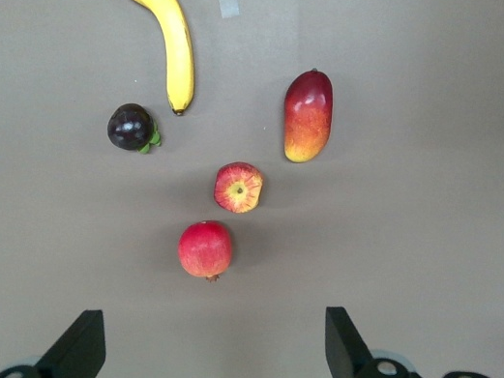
Find an apple. Give the pixel, then the depth in cm.
(239,188), 49.6 cm
Find the pomegranate and give the pixel.
(205,249)
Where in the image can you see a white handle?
not in frame
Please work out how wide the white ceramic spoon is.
no white ceramic spoon in this image
